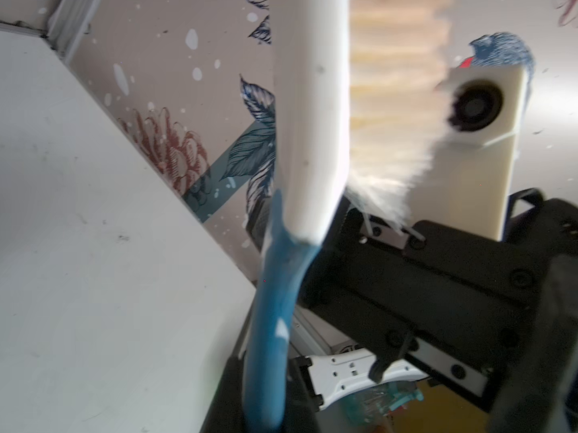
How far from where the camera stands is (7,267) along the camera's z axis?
0.295 meters

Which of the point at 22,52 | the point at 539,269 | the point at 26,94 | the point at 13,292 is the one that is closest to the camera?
the point at 539,269

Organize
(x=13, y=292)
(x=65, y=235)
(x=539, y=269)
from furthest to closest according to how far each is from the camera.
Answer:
1. (x=65, y=235)
2. (x=13, y=292)
3. (x=539, y=269)

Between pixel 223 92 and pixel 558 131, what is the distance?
628mm

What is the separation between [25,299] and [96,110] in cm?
41.2

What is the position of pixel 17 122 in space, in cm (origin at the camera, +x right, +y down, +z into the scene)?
(-43.8, -14.3, 39.6)

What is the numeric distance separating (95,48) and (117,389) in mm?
678

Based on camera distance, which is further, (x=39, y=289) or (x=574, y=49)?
(x=574, y=49)

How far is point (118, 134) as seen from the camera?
22.25 inches

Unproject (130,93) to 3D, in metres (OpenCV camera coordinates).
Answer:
(-0.383, -0.278, 0.618)

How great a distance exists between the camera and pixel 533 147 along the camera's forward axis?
53.7 cm

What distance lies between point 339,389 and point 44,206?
0.492 metres

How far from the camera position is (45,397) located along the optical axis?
0.267 meters

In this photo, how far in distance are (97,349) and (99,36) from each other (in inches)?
24.93

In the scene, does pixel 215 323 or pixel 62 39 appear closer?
pixel 215 323

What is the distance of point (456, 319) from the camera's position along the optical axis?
13.3 centimetres

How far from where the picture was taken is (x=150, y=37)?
1.860 ft

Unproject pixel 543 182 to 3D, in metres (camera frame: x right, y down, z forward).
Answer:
(0.472, -0.059, 0.556)

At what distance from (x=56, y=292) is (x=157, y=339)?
0.496ft

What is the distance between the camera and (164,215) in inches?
21.54

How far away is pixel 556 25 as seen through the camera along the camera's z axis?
0.470 m

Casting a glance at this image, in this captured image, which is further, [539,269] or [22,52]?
[22,52]

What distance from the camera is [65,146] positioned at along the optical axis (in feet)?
1.451
